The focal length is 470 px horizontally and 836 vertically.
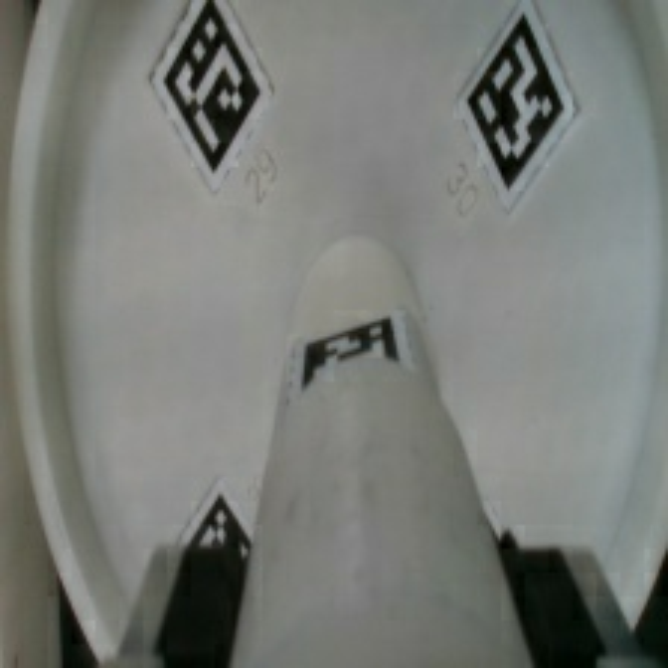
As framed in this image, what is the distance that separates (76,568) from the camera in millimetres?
149

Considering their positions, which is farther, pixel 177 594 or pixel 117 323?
pixel 117 323

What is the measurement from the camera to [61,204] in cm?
13.8

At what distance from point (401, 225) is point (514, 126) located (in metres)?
0.04

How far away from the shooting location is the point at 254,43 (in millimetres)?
133

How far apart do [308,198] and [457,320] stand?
51mm

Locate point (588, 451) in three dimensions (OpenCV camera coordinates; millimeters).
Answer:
(81, 22, 153)

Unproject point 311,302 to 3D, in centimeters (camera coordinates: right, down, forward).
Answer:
(-0.8, -0.4, 13.6)

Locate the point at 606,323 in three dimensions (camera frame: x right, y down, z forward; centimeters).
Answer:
(8.3, -0.1, 14.6)

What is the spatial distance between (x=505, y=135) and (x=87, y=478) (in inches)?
5.67

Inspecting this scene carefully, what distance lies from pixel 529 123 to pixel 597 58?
21mm

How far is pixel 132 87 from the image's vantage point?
0.443ft

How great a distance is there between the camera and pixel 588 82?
134mm

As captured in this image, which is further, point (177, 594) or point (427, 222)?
point (427, 222)

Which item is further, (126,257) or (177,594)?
(126,257)

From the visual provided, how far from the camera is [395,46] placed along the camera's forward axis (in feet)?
0.44

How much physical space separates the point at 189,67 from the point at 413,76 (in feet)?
0.21

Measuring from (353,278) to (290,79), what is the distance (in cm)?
3.7

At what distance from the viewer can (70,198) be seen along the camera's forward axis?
0.14m

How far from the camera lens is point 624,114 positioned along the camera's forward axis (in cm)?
13.5

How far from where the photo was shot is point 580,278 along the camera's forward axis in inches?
5.65
